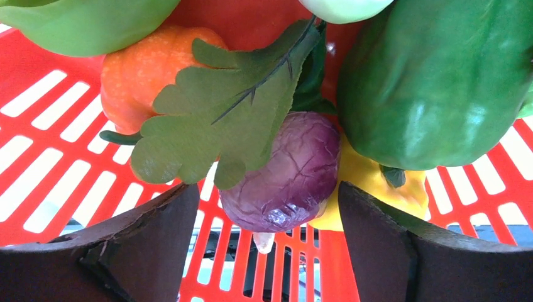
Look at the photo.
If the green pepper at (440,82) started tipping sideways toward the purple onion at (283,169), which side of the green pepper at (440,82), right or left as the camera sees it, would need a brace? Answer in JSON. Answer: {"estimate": "left"}
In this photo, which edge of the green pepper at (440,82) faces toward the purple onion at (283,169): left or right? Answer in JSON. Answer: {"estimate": "left"}
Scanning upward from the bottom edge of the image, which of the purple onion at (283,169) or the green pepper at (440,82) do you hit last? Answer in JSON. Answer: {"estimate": "the green pepper"}
